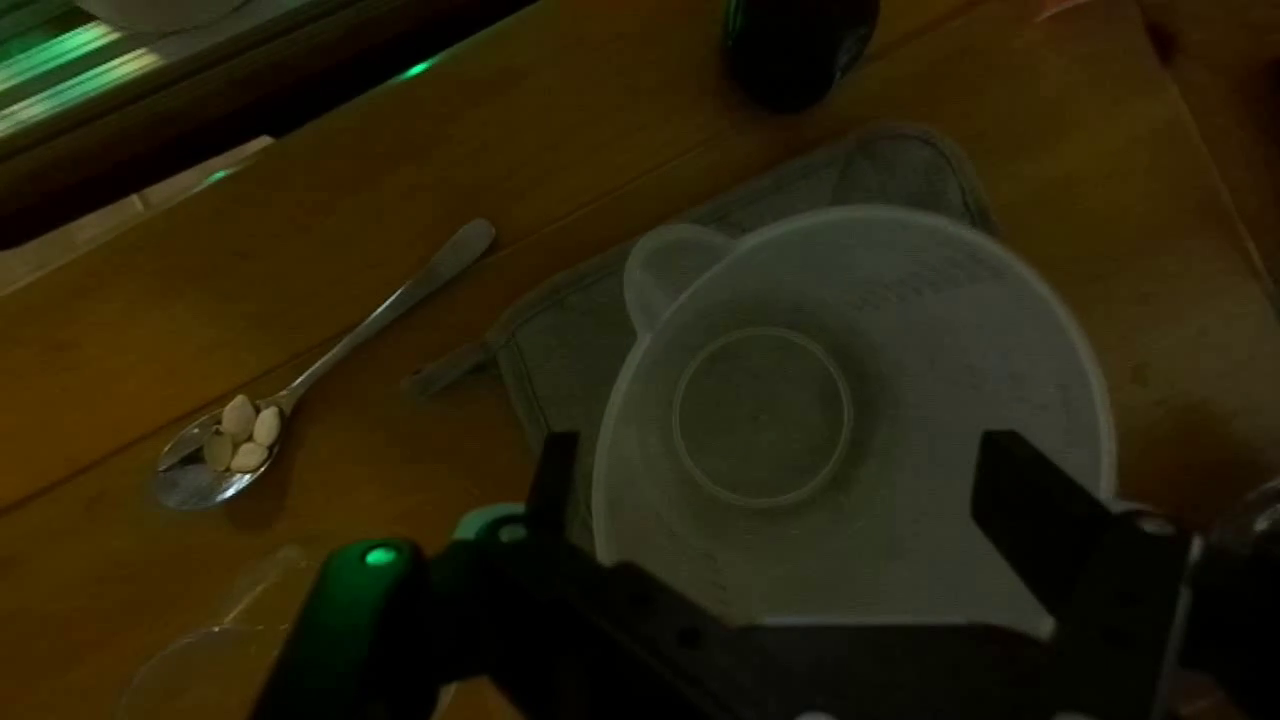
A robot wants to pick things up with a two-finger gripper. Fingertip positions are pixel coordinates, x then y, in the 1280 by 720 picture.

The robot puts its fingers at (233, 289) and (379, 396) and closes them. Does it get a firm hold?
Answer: No

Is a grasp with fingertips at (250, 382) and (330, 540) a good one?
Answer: No

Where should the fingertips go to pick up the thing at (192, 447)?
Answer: [[180, 411], [270, 499]]

